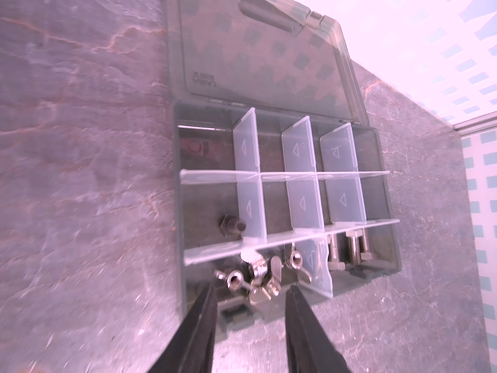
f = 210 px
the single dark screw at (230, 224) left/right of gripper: Left
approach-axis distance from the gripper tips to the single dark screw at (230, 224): 5 inches
